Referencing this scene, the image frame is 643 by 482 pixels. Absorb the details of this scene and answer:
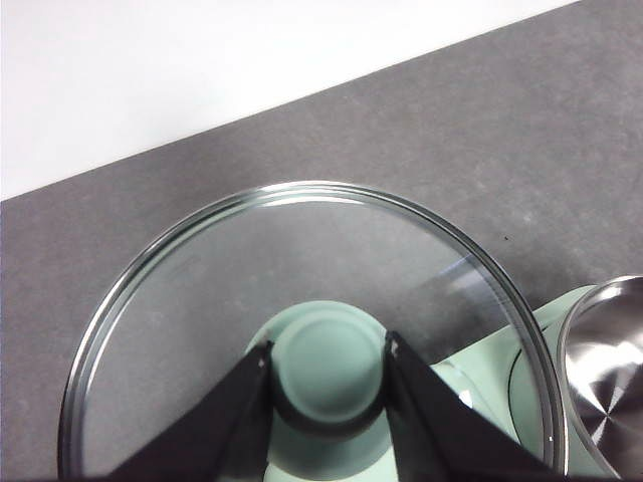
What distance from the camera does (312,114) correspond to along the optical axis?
584 mm

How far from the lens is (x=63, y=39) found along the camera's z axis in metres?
0.394

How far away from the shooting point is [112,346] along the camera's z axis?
154 millimetres

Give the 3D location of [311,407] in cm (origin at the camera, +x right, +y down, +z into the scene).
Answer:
(-0.4, 3.7, 10.2)

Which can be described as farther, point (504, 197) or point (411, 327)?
point (504, 197)

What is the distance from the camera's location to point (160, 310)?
16.13 inches

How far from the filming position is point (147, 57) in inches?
17.59

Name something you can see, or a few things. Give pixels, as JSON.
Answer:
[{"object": "lid", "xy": [302, 297]}]

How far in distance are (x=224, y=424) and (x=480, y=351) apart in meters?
0.332

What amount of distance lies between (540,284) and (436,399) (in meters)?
0.430

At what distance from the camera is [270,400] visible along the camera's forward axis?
11.2cm

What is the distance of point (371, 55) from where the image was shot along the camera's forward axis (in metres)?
0.596

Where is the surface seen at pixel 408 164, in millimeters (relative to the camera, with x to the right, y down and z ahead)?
(94, -92, 542)

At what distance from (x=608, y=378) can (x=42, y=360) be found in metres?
0.489

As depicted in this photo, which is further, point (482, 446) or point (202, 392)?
point (202, 392)

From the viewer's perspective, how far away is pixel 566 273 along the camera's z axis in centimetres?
47.5

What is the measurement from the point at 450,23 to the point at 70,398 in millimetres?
639
